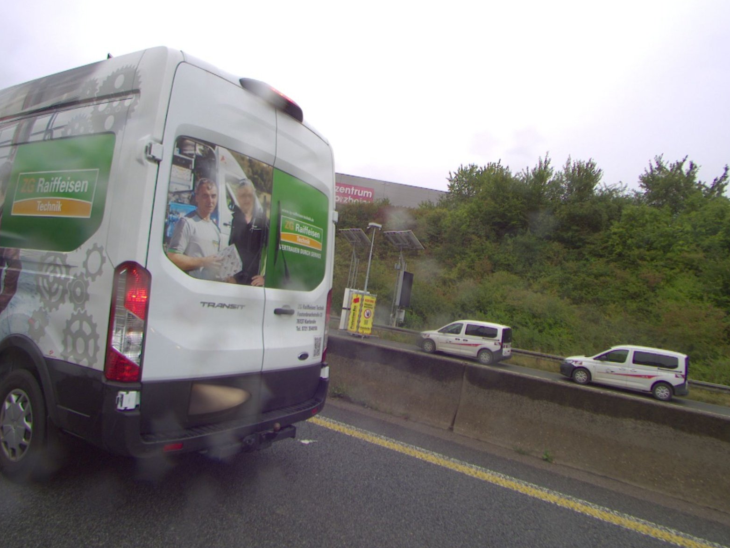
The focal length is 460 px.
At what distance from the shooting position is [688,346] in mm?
22023

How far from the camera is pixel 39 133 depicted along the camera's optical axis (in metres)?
3.13

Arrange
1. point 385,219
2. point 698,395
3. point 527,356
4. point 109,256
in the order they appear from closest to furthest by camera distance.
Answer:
point 109,256, point 698,395, point 527,356, point 385,219

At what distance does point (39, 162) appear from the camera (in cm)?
306

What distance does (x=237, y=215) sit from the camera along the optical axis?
285cm

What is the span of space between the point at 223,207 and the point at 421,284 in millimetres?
30291

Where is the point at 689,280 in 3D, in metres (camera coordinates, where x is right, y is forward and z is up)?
(18.48, 26.29, -0.35)

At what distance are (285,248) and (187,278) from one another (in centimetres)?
81

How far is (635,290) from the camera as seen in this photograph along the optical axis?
27.6 m

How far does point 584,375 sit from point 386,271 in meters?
17.0

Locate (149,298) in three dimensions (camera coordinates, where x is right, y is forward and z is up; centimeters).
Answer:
(-118, 252, -13)

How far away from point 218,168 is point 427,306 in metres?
27.5

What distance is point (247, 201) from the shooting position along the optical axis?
289 centimetres

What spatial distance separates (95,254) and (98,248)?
0.05 m

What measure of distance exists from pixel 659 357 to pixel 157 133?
762 inches

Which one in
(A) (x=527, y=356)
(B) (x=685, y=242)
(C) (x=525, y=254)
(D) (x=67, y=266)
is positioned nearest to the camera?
(D) (x=67, y=266)

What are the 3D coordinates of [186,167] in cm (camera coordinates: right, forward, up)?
(-100, 259, 57)

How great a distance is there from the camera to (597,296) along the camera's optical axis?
94.2ft

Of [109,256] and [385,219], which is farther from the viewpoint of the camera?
[385,219]

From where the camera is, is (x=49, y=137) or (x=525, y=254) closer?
(x=49, y=137)

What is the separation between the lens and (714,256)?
26.9 meters

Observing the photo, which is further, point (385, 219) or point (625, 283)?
point (385, 219)

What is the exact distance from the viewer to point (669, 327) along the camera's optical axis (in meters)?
23.5
